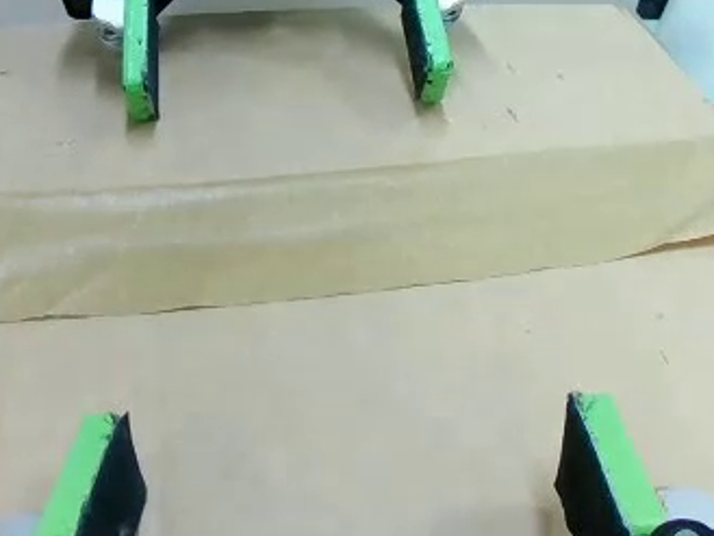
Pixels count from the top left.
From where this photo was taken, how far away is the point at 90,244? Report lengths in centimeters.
approx. 20.4 cm
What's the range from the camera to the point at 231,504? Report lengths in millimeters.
approx. 149 mm
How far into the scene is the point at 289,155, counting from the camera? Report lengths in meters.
approx. 0.236 m
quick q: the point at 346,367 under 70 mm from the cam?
no
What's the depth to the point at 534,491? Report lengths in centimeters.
approx. 15.6 cm
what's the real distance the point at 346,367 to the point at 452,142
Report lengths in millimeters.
approx. 100 mm
